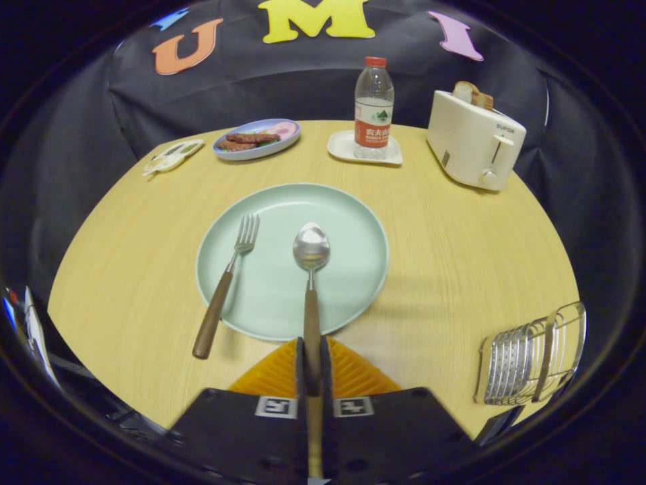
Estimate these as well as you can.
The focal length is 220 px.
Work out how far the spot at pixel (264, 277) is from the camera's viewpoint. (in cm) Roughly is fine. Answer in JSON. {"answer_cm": 22}
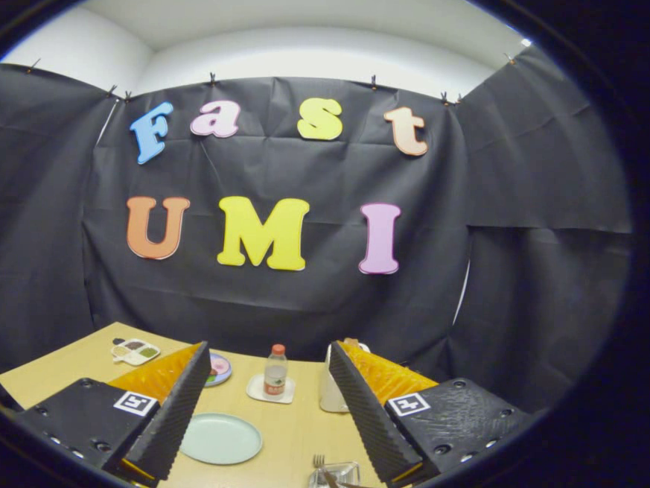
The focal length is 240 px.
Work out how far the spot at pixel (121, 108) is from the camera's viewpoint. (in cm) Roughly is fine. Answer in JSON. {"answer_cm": 78}
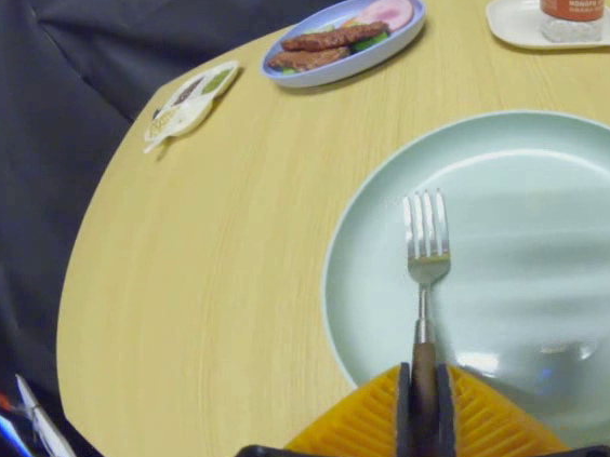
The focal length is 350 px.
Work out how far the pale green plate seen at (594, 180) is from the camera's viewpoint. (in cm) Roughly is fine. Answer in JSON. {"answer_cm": 15}
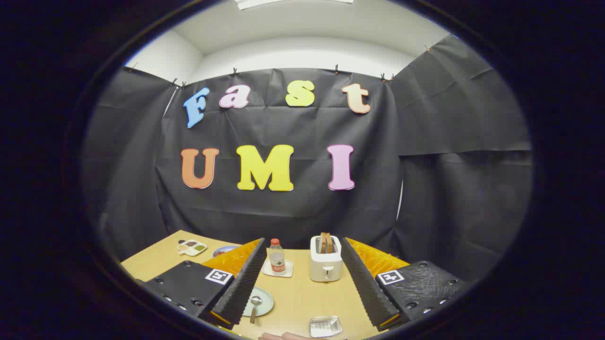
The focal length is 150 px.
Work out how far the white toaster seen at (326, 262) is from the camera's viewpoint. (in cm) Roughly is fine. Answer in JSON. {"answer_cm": 43}
